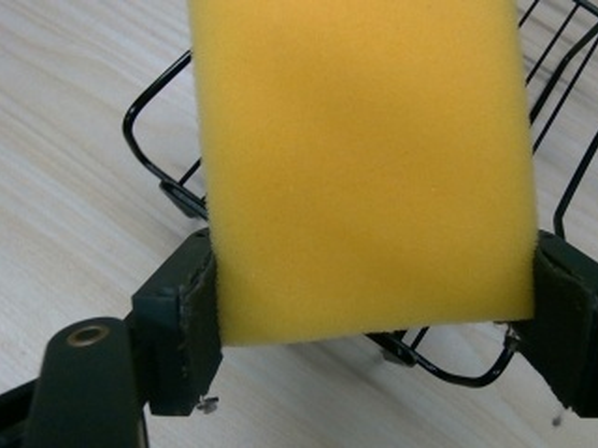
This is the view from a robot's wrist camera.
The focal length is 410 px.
Compute the depth of the surface at <412, 55> in camera coordinates. Use millimetres.
79 millimetres
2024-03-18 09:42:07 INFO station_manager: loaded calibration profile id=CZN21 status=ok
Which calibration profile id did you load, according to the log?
CZN21
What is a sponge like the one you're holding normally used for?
Cleaning and wiping
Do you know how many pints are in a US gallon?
8 pints
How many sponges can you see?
There is one sponge.
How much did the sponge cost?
Can't tell from the photo
